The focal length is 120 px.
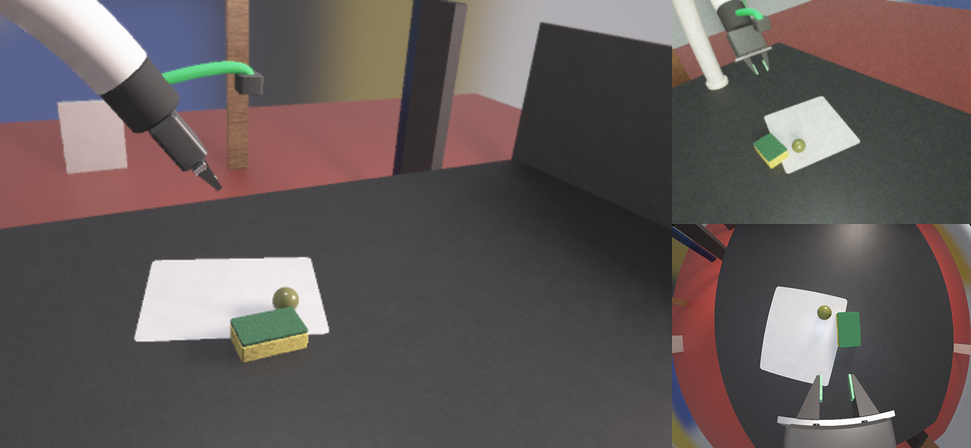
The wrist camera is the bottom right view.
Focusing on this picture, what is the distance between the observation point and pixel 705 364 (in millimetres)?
1263

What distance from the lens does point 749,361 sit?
1.067 feet

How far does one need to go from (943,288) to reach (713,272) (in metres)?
2.92

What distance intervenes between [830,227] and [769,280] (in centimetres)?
33.0

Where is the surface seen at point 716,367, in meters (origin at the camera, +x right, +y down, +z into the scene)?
(-1.691, 0.507, 1.266)

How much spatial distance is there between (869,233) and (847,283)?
0.29 meters

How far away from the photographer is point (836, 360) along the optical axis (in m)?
0.33

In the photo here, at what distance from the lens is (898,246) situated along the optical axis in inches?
12.55

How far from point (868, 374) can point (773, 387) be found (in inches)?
12.12

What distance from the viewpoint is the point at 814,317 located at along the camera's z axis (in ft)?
1.06

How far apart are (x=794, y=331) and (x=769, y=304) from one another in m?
0.12

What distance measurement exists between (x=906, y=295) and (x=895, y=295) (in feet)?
0.18

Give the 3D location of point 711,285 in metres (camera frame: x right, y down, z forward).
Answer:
(-1.939, -0.893, 1.232)

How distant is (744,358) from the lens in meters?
0.33

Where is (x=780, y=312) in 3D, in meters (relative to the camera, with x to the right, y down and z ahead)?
(-0.121, -0.070, 0.323)

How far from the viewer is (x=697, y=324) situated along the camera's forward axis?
124.5 cm

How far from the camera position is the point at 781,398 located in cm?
32.9

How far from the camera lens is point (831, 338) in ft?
1.07
